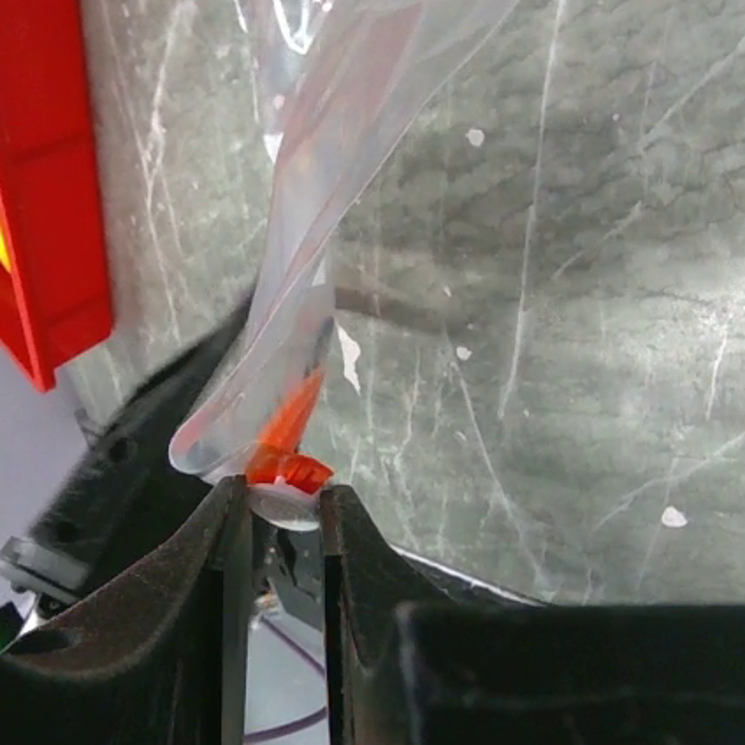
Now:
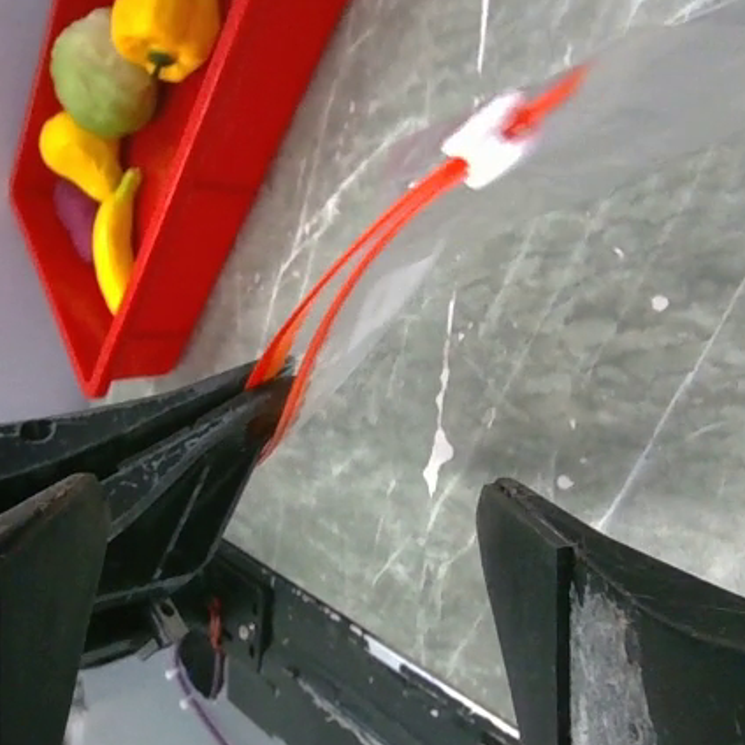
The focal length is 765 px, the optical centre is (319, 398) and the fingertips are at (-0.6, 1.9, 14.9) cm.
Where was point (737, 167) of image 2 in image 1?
out of view
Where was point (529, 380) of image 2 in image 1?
[393, 256]
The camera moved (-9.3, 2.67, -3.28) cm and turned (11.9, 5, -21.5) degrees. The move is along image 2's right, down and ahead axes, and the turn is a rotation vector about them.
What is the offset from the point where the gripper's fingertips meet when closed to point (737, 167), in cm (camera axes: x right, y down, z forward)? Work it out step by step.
Same point in image 1: out of view, so can't triangulate
Estimated depth ≈ 29.7 cm
Right of the camera ≈ 16.4 cm
Down from the camera ≈ -9.1 cm
From the fingertips = (right, down, depth) − fingertips = (16.4, -9.1, 29.7) − (-0.6, 1.9, 14.9) = (17.0, -11.0, 14.8) cm
Between the fingers? no
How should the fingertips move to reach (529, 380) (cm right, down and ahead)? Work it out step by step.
Same point in image 1: (393, 256)
Lens distortion: small
Without the rotation = (393, 256) rotated by (-11.9, -5, 21.5) degrees = (343, 437)
Parallax in x = 343 − 529 = -186 px
Pixels from centre = 343 − 319 = 24 px
Depth = (focal length × move right − pixels from centre × move ahead) / parallax = (765 × (-9.3) − 24 × (-3.28)) / (-186) = (-7114.5 − (-78.72)) / (-186) = -7035.78 / (-186) = 37.8 cm
Right of the camera = (x − centre x) × depth / focal length = (529 − 319) × 37.8 / 765 = 10.4 cm
Down from the camera = (y − centre y) × depth / focal length = (380 − 398) × 37.8 / 765 = -0.9 cm
From the fingertips = (right, down, depth) − fingertips = (10.4, -0.9, 37.8) − (-0.6, 1.9, 14.9) = (11.0, -2.8, 22.9) cm
Between the fingers? no
